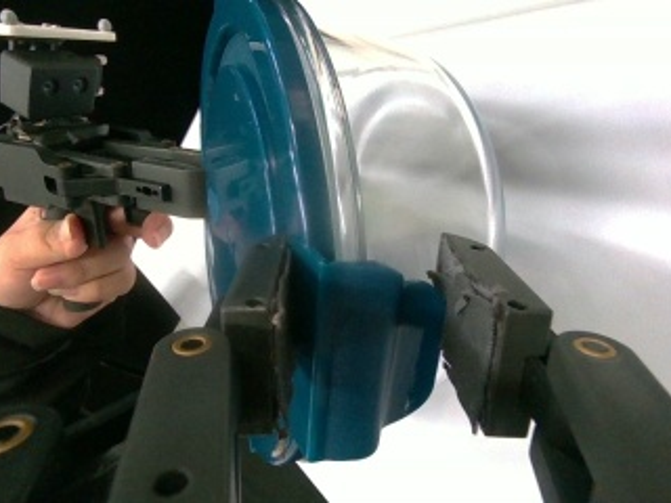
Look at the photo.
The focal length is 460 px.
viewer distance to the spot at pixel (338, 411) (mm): 90
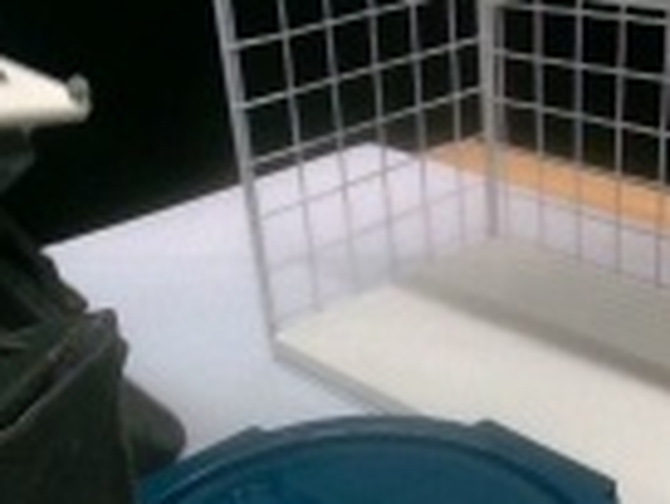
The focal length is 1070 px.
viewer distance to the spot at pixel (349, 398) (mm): 466
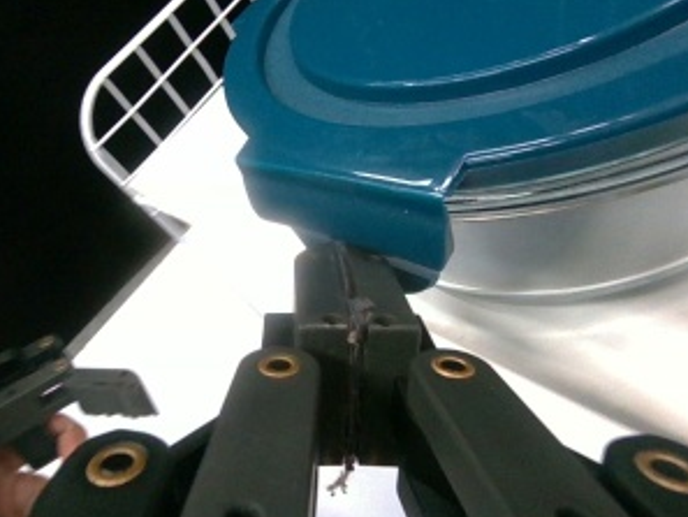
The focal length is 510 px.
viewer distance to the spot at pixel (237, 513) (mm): 47
